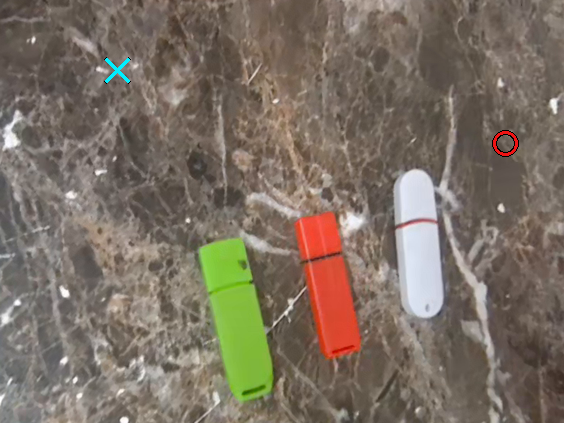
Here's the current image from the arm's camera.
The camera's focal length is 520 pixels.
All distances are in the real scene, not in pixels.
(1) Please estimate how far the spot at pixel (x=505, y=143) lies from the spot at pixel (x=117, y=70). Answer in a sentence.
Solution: The spot at pixel (x=505, y=143) and the spot at pixel (x=117, y=70) are 17.8 centimeters apart.
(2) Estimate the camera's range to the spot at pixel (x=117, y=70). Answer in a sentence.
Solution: The z-distance from the camera to the spot at pixel (x=117, y=70) is 20.9 centimeters.
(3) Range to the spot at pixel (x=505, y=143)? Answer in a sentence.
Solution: The camera is separated from the spot at pixel (x=505, y=143) by 26.0 centimeters.
